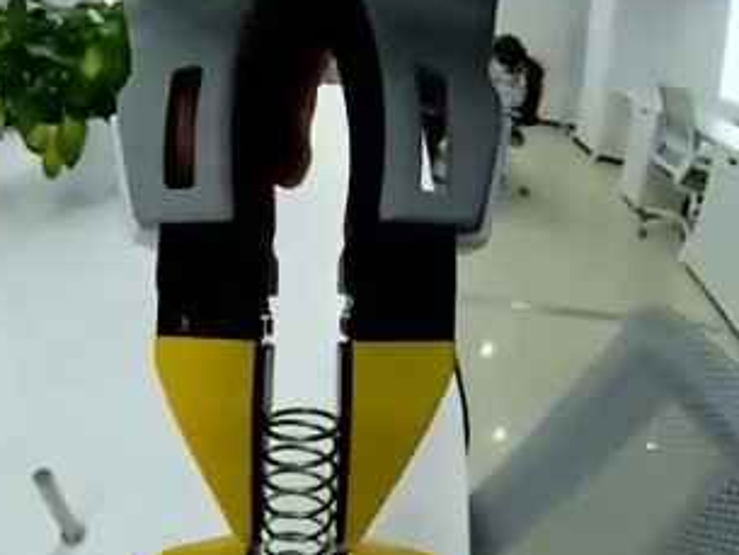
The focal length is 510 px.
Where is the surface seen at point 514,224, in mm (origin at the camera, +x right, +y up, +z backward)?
(832, 306, -2837)

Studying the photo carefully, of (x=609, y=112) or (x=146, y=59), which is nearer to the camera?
(x=146, y=59)

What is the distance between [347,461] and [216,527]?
0.213 metres

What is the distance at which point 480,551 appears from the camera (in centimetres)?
29.4

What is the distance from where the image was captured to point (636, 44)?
397.3cm

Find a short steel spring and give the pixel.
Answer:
(299, 512)

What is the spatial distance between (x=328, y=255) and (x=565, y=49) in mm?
5346

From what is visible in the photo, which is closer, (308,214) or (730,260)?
(308,214)

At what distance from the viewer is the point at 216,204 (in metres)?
0.095

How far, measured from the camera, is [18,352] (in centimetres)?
37.0

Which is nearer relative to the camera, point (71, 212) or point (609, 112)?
point (71, 212)

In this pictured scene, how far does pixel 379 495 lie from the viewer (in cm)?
9.9

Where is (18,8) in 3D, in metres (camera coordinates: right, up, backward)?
(-0.495, 0.408, -0.543)

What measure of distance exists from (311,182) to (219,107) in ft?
2.286

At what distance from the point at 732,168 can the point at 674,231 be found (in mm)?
1098

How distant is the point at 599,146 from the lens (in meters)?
4.393

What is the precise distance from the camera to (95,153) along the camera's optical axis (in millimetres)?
662

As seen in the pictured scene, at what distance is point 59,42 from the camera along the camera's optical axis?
0.528 m
